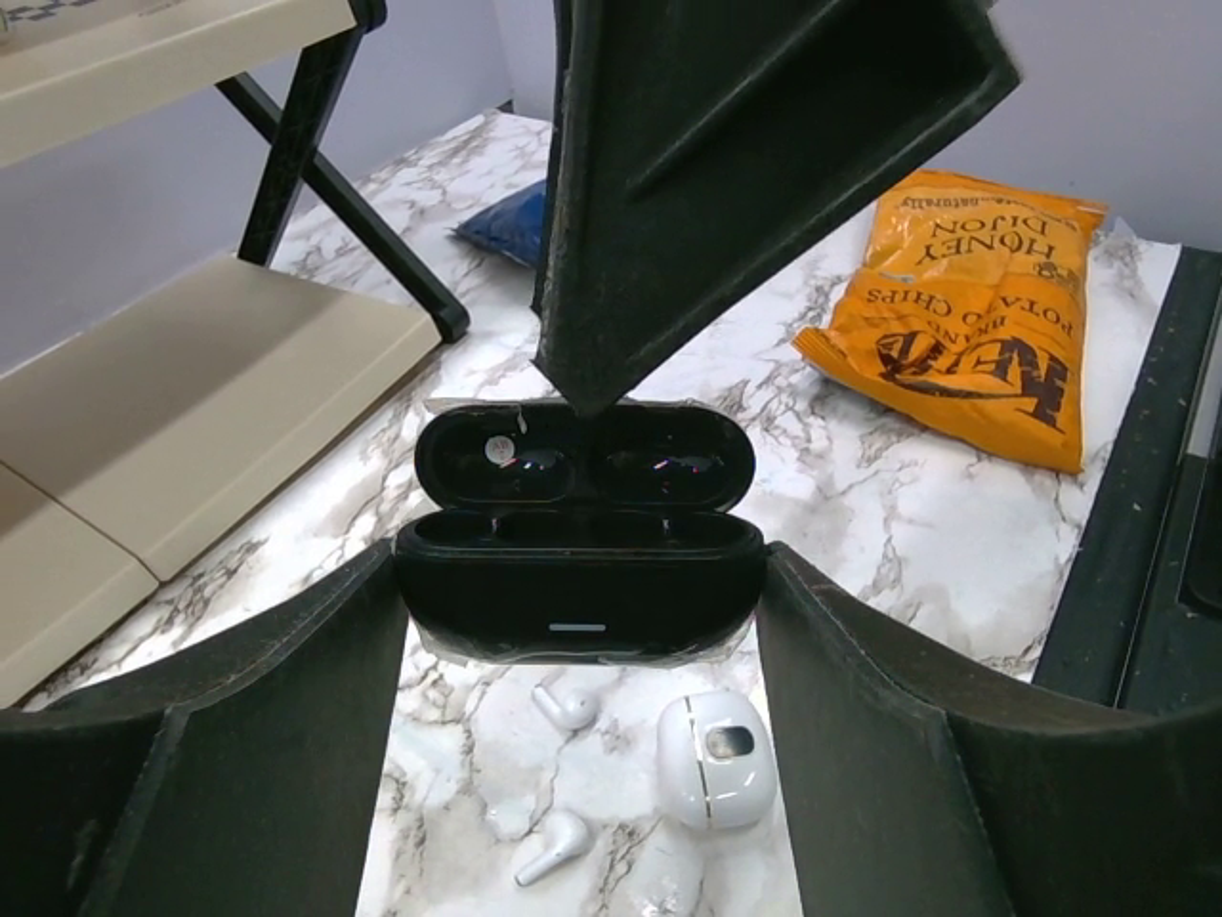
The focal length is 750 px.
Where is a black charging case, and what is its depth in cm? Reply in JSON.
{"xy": [583, 539], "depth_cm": 13.3}
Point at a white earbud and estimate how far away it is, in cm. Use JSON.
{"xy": [575, 711], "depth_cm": 32.7}
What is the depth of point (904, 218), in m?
0.542
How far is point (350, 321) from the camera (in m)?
0.516
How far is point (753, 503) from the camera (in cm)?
41.2
